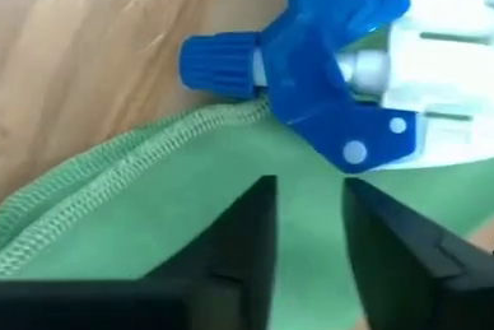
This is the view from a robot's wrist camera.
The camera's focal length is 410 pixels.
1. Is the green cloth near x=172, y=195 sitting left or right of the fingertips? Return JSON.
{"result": "left"}
